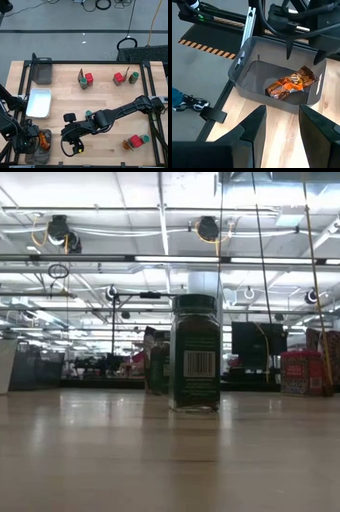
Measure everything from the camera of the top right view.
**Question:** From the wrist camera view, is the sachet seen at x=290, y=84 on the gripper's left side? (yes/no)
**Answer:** No

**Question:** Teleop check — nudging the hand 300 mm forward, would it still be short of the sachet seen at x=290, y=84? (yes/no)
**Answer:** No

